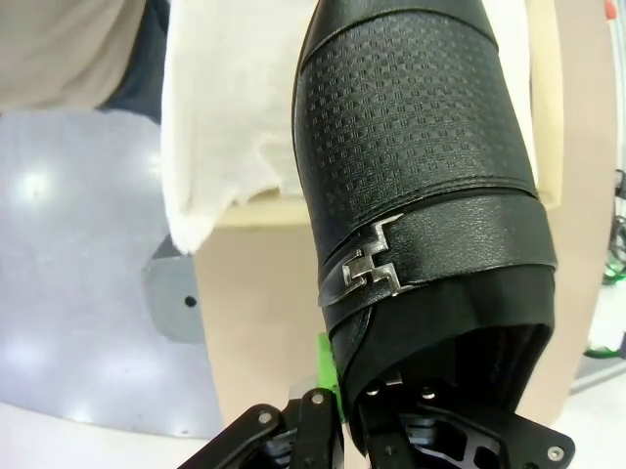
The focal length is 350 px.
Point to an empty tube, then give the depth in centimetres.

Not in view.

What's the spatial distance between point (606, 355) and the held shoe at pixel (421, 187) in centimetres? Digits only.

83.7

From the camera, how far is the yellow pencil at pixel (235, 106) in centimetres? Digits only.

Not visible.

